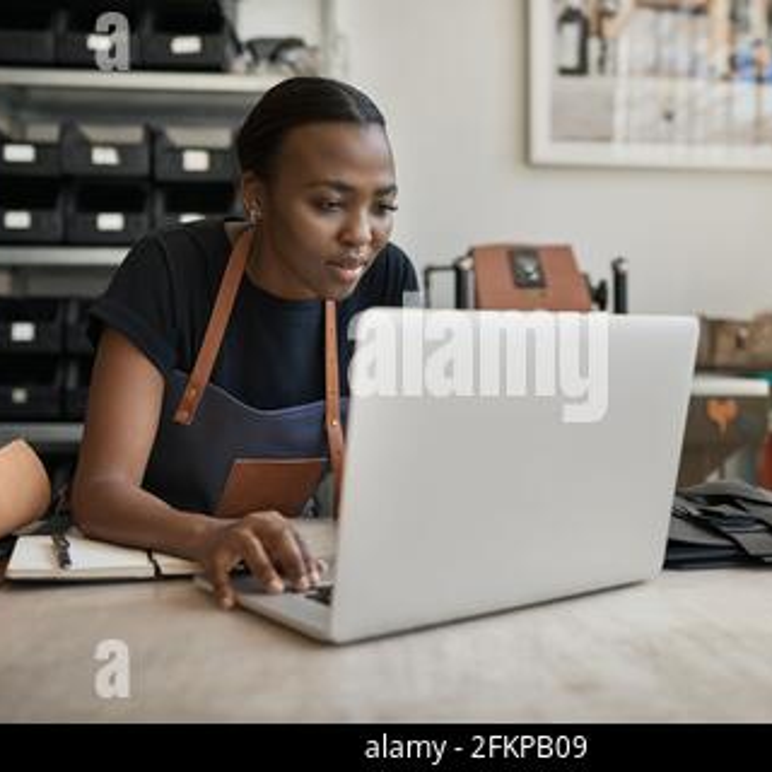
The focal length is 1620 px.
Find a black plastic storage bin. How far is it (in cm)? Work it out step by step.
Position in the image: (102, 155)
Edges: (61, 148), (148, 162)
Size in pixels = sqrt((148 - 61)^2 + (162 - 148)^2) = 88 px
Real size: about 17.7 cm
Distance from the camera = focal length * real size / size in pixels = 1620 * 17.7 / 88 = 325.8 cm
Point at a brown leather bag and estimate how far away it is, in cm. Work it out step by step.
Position in the image: (529, 278)
Edges: (474, 271), (589, 288)
Size in pixels = sqrt((589 - 474)^2 + (288 - 271)^2) = 116 px
Real size: about 24.6 cm
Distance from the camera = focal length * real size / size in pixels = 1620 * 24.6 / 116 = 343.6 cm
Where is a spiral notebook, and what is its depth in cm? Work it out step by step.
Position in the image: (90, 560)
Edges: (10, 556), (199, 568)
Size in pixels = sqrt((199 - 10)^2 + (568 - 556)^2) = 189 px
Real size: about 18.4 cm
Distance from the camera = focal length * real size / size in pixels = 1620 * 18.4 / 189 = 157.7 cm
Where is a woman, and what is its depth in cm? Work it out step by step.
Position in the image: (242, 338)
Edges: (155, 546), (353, 88)
Size in pixels = sqrt((353 - 155)^2 + (546 - 88)^2) = 499 px
Real size: about 60.2 cm
Distance from the camera = focal length * real size / size in pixels = 1620 * 60.2 / 499 = 195.4 cm
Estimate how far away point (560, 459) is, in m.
1.45
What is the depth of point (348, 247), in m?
1.86
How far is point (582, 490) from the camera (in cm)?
148.0
